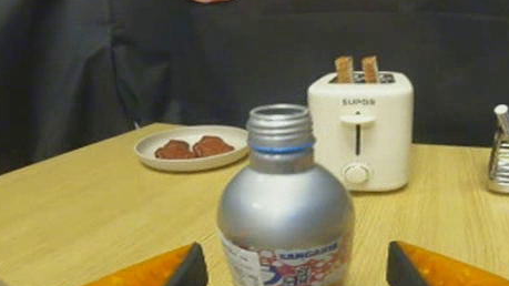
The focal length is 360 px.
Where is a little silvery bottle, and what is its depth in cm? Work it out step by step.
Position in the image: (283, 210)
Endpoints: (217, 218), (352, 230)
Span in pixels = √((352 − 217)² + (230 − 218)²) = 136 px
Real span ≈ 6.6 cm
Distance = focal length × real span / span in pixels = 360 × 6.6 / 136 = 17.5 cm
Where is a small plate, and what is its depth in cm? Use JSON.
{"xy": [174, 165], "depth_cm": 53.0}
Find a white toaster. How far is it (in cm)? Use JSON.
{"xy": [362, 113], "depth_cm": 43.8}
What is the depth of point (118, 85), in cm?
95.8
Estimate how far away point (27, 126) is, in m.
0.783
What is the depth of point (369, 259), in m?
0.311
